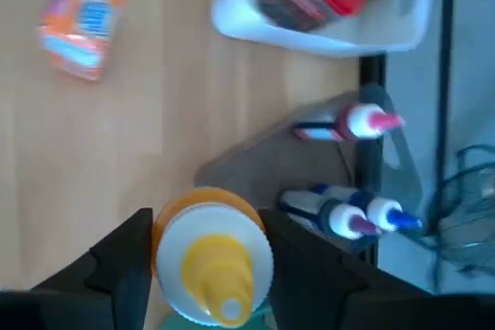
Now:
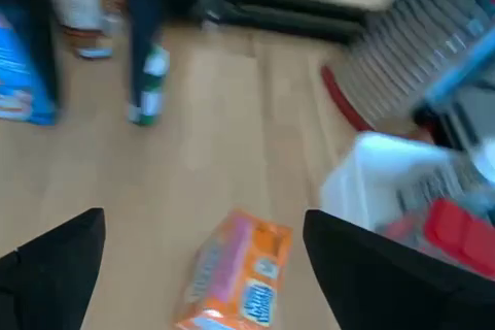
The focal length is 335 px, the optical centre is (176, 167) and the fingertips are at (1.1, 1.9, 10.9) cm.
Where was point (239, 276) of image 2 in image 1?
out of view
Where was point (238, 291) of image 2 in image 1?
[73, 7]
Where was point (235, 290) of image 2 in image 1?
[70, 6]
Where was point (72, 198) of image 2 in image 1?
out of view
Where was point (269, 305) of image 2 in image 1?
[104, 21]
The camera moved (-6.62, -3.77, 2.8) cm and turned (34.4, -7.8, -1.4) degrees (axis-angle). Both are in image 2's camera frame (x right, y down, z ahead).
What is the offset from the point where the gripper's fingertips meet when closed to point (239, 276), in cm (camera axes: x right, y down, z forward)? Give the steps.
Same point in image 1: out of view, so can't triangulate
Estimated depth ≈ 19.6 cm
Right of the camera = (x − centre x) × depth ÷ focal length = (239 − 176) × 19.6 ÷ 335 = 3.7 cm
Down from the camera = (y − centre y) × depth ÷ focal length = (276 − 167) × 19.6 ÷ 335 = 6.4 cm
Offset = (right, down, depth) − fingertips = (3.7, 6.4, 19.6) − (1.1, 1.9, 10.9) = (2.6, 4.5, 8.7) cm
Between the fingers? no
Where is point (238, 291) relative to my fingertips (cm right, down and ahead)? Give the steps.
Same point in image 1: (73, 7)
Lens distortion: small
Corrected for the turn = (73, 7) rotated by (-34.4, 7.8, 1.4) degrees = (130, 219)
Disparity in x = 130 − 238 = -108 px
Pixels from centre = 130 − 176 = -46 px
Depth = (focal length × move right − pixels from centre × move ahead) ÷ disparity = (335 × (-6.62) − (-46) × 2.8) ÷ (-108) = (-2217.7 − (-128.8)) ÷ (-108) = -2088.9 ÷ (-108) = 19.3 cm
Right of the camera = (x − centre x) × depth ÷ focal length = (238 − 176) × 19.3 ÷ 335 = 3.6 cm
Down from the camera = (y − centre y) × depth ÷ focal length = (291 − 167) × 19.3 ÷ 335 = 7.1 cm
Offset = (right, down, depth) − fingertips = (3.6, 7.1, 19.3) − (1.1, 1.9, 10.9) = (2.5, 5.2, 8.4) cm
Between the fingers? no
